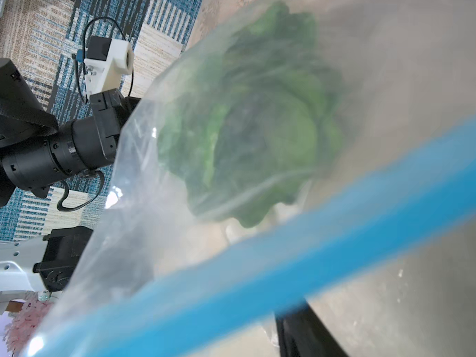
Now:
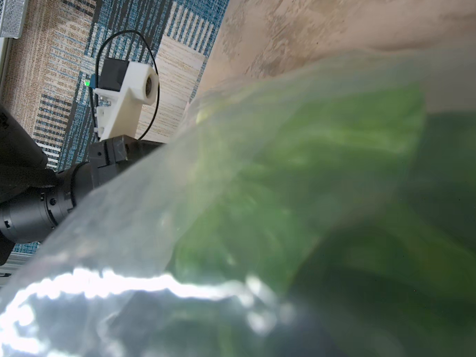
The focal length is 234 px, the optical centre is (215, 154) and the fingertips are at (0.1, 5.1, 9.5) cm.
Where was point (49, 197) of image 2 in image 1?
[52, 143]
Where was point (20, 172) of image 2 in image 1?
[36, 114]
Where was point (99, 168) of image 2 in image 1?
[100, 110]
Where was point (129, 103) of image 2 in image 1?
[113, 71]
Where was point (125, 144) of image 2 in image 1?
[118, 95]
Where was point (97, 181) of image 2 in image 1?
[99, 121]
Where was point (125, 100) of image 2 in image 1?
[110, 69]
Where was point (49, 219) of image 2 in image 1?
[53, 162]
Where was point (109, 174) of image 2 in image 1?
[109, 116]
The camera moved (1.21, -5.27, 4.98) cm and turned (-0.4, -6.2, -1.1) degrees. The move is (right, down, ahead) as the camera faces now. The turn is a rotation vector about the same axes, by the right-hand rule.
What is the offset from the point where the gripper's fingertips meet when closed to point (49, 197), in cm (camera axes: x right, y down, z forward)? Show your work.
Same point in image 1: (52, 143)
Lens distortion: small
Corrected for the turn = (52, 143) rotated by (0.4, 6.2, 1.1) degrees = (87, 139)
Parallax in y = 139 - 197 = -58 px
Pixels from centre = 139 - 154 = -15 px
Depth = (focal length · move down - pixels from centre · move ahead) / parallax = (234 · (-5.27) - (-15) · 4.98) / (-58) = (-1233.18 - (-74.7)) / (-58) = -1158.48 / (-58) = 20.0 cm
Right of the camera ≈ -14.2 cm
Down from the camera ≈ 3.5 cm
From the fingertips = (right, down, depth) - fingertips = (-14.2, 3.5, 20.0) - (0.1, 5.1, 9.5) = (-14.3, -1.6, 10.5) cm
Between the fingers? no
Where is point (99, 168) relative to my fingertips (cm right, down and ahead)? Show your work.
Same point in image 1: (100, 110)
Lens distortion: small, but non-square pixels can throw off triangulation
Estimated depth ≈ 17.8 cm
Right of the camera = (x - centre x) · depth / focal length = (99 - 215) · 17.8 / 234 = -8.8 cm
Down from the camera = (y - centre y) · depth / focal length = (168 - 154) · 17.8 / 234 = 1.1 cm
From the fingertips = (right, down, depth) - fingertips = (-8.8, 1.1, 17.8) - (0.1, 5.1, 9.5) = (-8.9, -4.0, 8.3) cm
Between the fingers? no
